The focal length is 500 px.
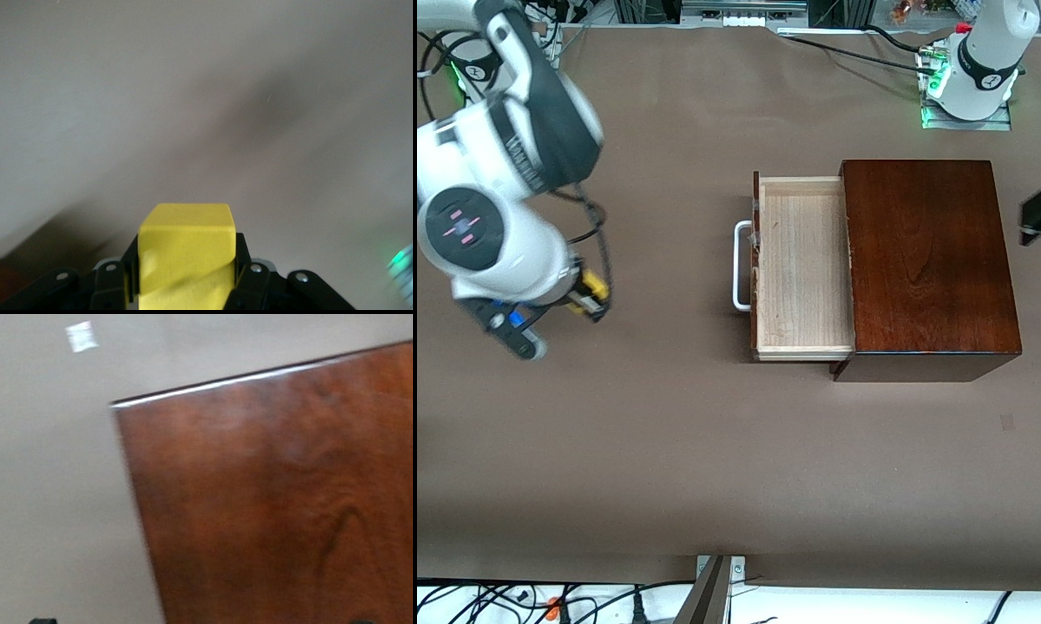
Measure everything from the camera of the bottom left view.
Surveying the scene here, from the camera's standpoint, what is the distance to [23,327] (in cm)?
55.3

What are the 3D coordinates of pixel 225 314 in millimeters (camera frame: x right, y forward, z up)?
(21, 548, 173)

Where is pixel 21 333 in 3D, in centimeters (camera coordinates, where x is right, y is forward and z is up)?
(-20.6, 55.5, 15.1)

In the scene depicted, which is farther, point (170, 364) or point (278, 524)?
point (170, 364)

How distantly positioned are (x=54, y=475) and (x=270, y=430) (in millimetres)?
318

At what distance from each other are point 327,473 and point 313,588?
0.299 ft

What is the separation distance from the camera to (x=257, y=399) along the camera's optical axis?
356mm

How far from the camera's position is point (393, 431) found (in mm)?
360

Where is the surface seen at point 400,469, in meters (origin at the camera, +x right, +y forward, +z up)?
(0.147, 0.365, 0.000)

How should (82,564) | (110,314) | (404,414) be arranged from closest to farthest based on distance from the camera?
1. (404,414)
2. (110,314)
3. (82,564)

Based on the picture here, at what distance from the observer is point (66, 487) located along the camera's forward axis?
0.587 metres

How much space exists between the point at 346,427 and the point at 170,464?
133mm

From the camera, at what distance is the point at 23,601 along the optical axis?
613 millimetres

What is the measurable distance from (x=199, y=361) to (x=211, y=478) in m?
0.229

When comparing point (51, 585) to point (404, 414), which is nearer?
point (404, 414)

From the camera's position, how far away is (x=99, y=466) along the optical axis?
1.909 feet

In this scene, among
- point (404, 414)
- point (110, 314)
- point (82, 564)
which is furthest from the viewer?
point (82, 564)

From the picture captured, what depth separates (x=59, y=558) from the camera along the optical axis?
603mm

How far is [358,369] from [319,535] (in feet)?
0.419

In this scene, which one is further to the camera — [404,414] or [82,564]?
[82,564]

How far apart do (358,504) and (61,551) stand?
0.375 meters

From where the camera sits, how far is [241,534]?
0.376m

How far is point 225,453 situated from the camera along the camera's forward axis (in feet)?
1.195
